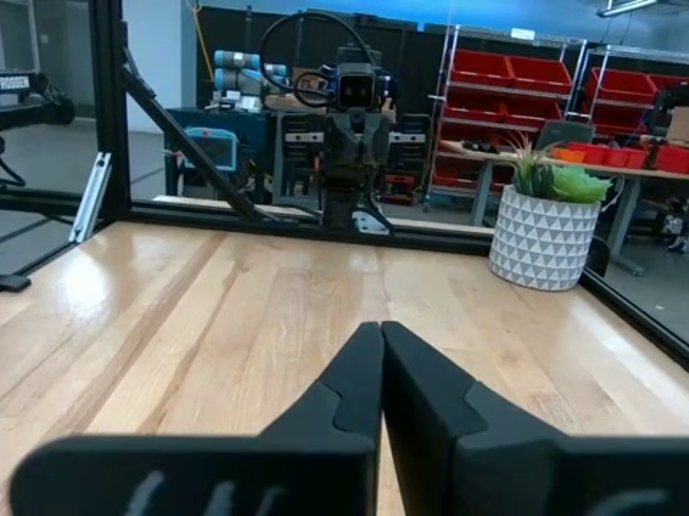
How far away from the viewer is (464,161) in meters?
3.963

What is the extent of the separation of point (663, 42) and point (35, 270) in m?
5.004

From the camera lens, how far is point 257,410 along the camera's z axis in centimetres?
35.0

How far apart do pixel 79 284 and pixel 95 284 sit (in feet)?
0.055

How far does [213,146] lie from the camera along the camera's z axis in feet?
8.750

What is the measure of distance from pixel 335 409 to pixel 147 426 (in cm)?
30.6

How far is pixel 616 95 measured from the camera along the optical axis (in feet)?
12.737

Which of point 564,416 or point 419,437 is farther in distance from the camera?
point 564,416

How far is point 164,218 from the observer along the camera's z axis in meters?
0.748

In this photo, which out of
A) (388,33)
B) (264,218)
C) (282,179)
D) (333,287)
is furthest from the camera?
(388,33)

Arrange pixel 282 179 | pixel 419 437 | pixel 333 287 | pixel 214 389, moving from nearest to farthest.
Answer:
1. pixel 419 437
2. pixel 214 389
3. pixel 333 287
4. pixel 282 179

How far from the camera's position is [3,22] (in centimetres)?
423.3

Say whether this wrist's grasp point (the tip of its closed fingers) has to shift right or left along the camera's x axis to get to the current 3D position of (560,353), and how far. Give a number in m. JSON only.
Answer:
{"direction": "right", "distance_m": 0.217}

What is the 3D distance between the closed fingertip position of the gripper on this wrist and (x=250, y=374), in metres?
0.307

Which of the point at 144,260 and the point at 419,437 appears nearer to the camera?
the point at 419,437

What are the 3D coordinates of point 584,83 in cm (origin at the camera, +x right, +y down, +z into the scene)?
(202.4, -147.1, 395.9)

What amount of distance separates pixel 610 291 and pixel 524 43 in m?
4.027

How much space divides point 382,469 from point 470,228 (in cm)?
59.1

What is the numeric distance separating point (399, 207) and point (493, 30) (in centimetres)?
167.1

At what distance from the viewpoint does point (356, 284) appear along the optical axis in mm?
602

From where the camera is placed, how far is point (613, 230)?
3503 mm

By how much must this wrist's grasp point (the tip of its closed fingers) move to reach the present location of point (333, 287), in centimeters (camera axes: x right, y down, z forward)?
(-2.2, 1.8, 47.5)

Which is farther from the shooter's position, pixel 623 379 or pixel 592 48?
pixel 592 48

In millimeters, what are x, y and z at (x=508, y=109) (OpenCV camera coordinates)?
(1404, -1273, 4020)

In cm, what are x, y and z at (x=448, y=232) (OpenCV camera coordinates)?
(17.8, -4.3, 80.5)

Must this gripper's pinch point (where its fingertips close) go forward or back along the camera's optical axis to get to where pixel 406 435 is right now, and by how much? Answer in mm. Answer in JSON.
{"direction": "back", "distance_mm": 30}

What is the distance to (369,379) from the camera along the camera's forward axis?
0.075 metres
